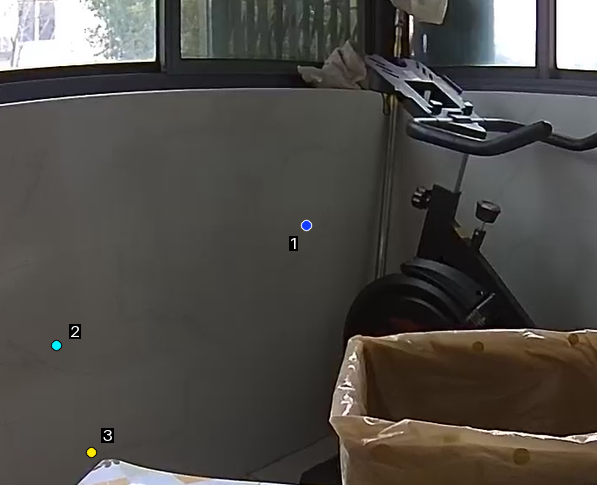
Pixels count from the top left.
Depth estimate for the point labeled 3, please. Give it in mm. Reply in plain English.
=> The distance between the lens and the point labeled 3 is 1113 millimetres.
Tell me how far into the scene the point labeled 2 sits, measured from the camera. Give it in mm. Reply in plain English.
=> The point labeled 2 lies at roughly 1056 millimetres from the camera.
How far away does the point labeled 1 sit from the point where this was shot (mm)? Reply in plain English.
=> The photo places the point labeled 1 at a depth of 1369 millimetres.
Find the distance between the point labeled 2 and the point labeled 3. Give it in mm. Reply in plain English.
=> Going straight from the point labeled 2 to the point labeled 3 covers 227 millimetres.
